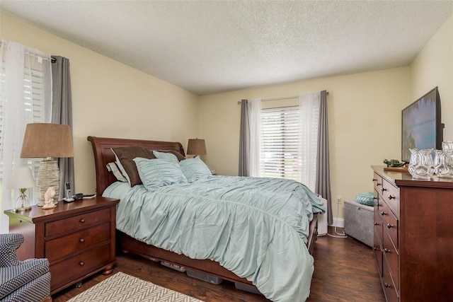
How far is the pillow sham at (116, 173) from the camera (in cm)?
274.6
